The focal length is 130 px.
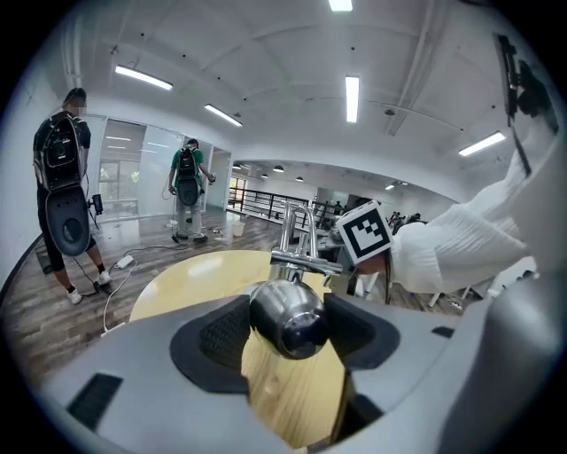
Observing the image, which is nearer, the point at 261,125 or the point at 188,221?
the point at 188,221

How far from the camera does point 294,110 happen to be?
3.233 meters

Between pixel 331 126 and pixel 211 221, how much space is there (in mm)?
4440

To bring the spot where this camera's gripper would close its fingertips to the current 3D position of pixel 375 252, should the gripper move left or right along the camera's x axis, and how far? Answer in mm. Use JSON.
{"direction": "right", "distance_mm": 118}

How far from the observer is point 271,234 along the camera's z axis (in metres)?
3.311

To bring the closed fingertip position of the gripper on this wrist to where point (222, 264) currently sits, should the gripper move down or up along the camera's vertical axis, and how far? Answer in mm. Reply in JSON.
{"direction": "down", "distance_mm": 80}

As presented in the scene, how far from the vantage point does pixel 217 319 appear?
8.2 cm

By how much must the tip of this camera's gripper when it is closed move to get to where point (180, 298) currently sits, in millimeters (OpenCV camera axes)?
(-266, 121, 146)

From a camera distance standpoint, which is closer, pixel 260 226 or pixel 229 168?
pixel 260 226

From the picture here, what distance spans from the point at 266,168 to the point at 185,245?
4.825 m

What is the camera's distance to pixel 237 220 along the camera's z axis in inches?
160.35

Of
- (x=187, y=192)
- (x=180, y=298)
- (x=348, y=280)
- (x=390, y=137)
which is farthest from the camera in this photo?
(x=390, y=137)

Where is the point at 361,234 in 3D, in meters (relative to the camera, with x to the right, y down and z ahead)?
(0.105, 0.010, 0.169)

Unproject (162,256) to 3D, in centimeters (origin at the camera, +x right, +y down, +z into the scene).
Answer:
(-164.8, 39.2, 140.4)

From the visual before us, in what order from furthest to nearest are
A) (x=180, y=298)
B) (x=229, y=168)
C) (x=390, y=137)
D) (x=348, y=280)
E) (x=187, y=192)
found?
(x=229, y=168), (x=390, y=137), (x=187, y=192), (x=180, y=298), (x=348, y=280)

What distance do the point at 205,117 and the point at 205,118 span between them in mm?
31

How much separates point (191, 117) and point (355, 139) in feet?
16.055

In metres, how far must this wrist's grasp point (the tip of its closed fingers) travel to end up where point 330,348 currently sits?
0.249

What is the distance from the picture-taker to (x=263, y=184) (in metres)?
5.800

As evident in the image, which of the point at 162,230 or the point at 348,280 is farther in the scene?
the point at 162,230

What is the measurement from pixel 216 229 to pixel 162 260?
1.598 meters

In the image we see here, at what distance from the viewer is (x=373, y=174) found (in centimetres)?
319.1

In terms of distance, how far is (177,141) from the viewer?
9.340 feet

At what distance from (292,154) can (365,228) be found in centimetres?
445.3

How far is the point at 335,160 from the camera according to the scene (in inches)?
137.51

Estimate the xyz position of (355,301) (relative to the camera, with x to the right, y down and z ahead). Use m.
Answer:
(0.054, 0.057, 0.089)

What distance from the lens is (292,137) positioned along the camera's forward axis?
382.6cm
